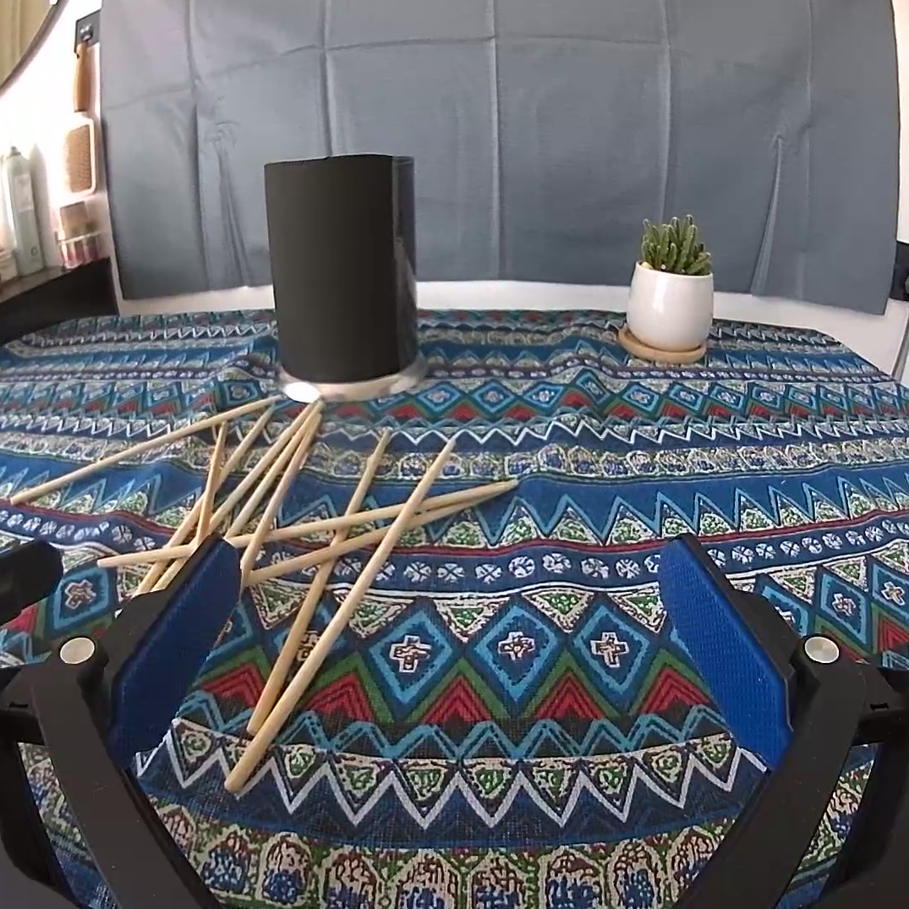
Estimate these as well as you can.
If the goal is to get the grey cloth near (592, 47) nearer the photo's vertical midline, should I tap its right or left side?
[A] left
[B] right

B

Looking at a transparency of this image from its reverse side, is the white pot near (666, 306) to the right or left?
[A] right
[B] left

B

